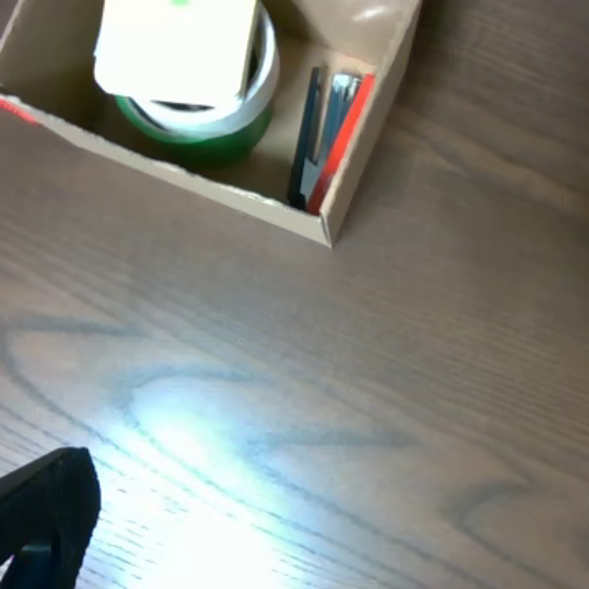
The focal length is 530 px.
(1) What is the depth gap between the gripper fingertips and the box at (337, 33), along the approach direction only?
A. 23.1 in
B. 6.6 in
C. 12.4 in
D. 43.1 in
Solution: C
